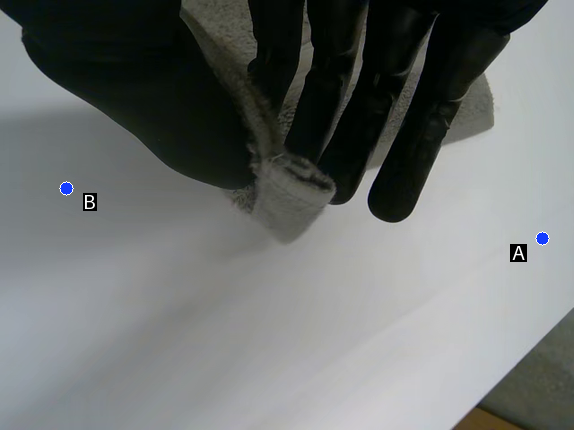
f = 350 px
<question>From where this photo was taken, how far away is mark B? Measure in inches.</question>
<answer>Approx. 7.1 inches.</answer>
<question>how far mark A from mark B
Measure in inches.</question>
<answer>Approx. 18.5 inches.</answer>
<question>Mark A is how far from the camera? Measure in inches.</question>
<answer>Approx. 16.0 inches.</answer>
